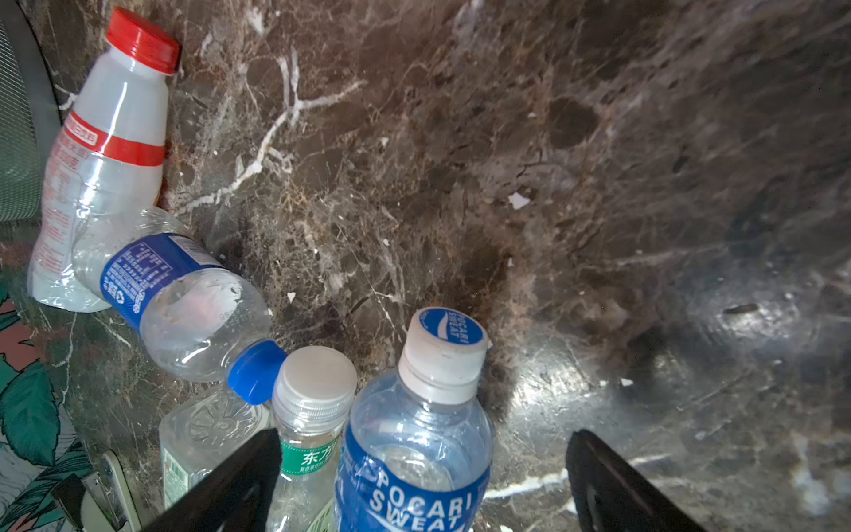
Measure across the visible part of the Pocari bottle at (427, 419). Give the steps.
Actual span ≈ 5.6 cm
Edges: (349, 419), (488, 419)
Span in pixels = 488 - 349 = 139 px
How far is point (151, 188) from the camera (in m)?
0.213
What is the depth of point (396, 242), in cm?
15.1
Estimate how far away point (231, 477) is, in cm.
7.1
